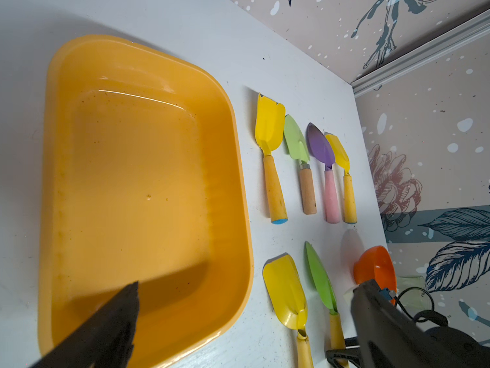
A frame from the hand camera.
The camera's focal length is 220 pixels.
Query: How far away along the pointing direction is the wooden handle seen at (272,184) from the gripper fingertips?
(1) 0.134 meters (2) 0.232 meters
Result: (2) 0.232 meters
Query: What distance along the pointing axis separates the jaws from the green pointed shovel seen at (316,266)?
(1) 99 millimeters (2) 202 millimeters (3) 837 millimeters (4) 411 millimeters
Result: (2) 202 millimeters
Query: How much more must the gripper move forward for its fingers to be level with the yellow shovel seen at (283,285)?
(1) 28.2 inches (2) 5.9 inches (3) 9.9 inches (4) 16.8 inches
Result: (2) 5.9 inches
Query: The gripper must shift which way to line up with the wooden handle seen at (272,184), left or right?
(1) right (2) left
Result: (1) right
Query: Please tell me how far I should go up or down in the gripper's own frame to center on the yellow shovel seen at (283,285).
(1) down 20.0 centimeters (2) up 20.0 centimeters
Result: (1) down 20.0 centimeters
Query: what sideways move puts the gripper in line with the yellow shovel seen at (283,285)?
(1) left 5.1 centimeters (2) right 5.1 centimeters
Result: (2) right 5.1 centimeters
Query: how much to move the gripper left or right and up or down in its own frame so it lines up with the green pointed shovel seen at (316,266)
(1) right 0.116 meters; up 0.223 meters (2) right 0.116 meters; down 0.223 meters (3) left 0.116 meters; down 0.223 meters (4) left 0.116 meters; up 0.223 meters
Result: (2) right 0.116 meters; down 0.223 meters
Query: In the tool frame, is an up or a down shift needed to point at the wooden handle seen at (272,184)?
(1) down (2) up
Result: (1) down
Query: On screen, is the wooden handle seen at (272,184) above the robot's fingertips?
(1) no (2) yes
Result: (2) yes
